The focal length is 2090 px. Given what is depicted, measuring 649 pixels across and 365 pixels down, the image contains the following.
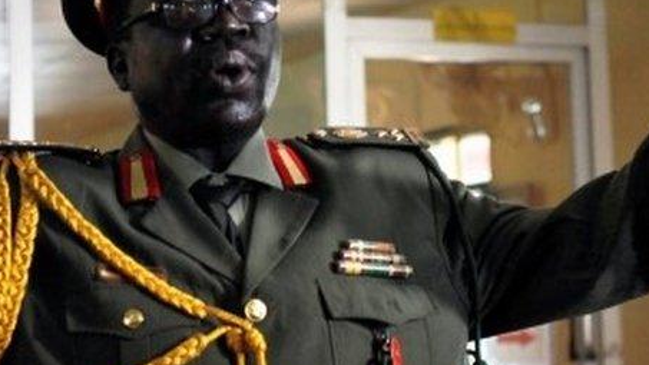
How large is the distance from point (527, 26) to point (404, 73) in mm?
447

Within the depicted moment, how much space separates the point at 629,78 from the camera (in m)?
5.70

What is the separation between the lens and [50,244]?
174cm

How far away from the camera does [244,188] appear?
179 centimetres

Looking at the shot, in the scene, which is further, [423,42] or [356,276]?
[423,42]

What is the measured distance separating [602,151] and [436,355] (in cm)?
551

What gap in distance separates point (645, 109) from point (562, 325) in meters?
3.55

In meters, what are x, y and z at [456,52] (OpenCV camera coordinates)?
(0.44, -0.43, 6.94)

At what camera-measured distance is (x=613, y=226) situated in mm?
1611

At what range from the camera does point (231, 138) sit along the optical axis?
5.75 feet

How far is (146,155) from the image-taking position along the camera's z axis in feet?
5.93

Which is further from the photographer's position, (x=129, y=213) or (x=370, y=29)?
(x=370, y=29)

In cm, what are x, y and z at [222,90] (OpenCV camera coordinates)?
(-8, -8, 171)

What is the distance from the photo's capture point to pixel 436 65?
6978 millimetres

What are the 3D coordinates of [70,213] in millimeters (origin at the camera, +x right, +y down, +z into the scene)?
(-212, 26, 1742)

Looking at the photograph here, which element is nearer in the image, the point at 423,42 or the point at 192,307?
the point at 192,307

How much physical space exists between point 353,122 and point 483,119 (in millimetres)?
577

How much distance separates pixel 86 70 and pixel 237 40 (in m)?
4.84

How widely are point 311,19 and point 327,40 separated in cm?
10

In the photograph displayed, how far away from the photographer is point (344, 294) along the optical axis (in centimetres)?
173

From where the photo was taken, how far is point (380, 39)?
22.5 feet
